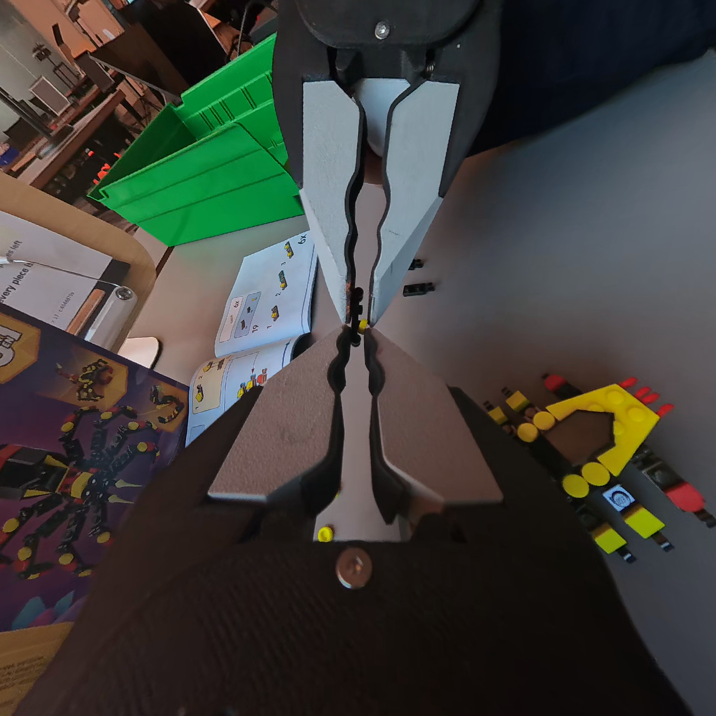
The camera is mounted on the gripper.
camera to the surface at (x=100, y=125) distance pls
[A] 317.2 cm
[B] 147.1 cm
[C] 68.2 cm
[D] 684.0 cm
[B] 147.1 cm
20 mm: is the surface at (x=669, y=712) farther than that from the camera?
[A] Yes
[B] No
[A] Yes
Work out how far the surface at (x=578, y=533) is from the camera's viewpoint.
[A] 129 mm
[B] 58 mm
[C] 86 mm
[B] 58 mm
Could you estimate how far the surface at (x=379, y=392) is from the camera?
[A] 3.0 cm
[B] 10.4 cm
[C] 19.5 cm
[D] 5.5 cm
[B] 10.4 cm
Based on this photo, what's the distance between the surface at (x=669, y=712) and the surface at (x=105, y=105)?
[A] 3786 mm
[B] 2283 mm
[B] 2283 mm
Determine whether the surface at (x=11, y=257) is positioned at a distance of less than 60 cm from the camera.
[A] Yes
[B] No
[A] Yes
